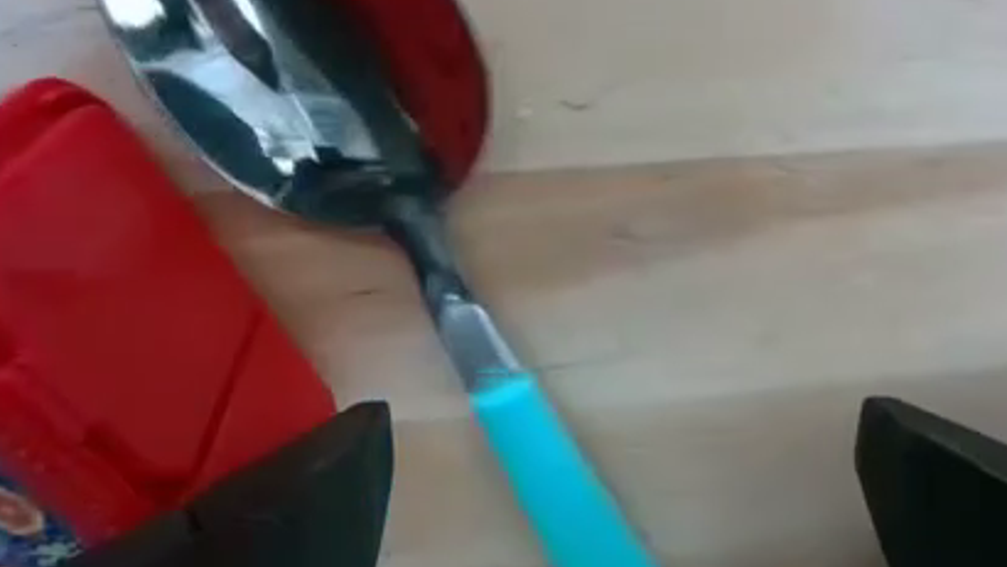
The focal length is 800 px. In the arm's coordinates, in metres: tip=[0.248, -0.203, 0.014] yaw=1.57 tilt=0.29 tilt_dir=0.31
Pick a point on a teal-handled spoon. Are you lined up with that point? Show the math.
Teal-handled spoon: pixel (502, 420)
Spot straight below the gripper: (600, 309)
Gap right in the picture ≈ -0.018 m
Gap up in the picture ≈ -0.014 m
Picture right, in the arm's axes = (cos(yaw), sin(yaw)) = (cos(1.57), sin(1.57)) = (0.001, 1.000)
Picture up, in the arm's axes = (-sin(yaw), cos(yaw)) = (-1.000, 0.001)
Move = gap right × picture right + gap up × picture up = -0.018 × (0.001, 1.000) + (-0.014) × (-1.000, 0.001) = (0.014, -0.018) m
New position = tip + move = (0.248, -0.203) + (0.014, -0.018) = (0.262, -0.221) m
Distance to move = √(0.014² + (-0.018)²) = 0.023 m
Lined up (within 0.02 m)? 0.023 ≥ 0.02, so no
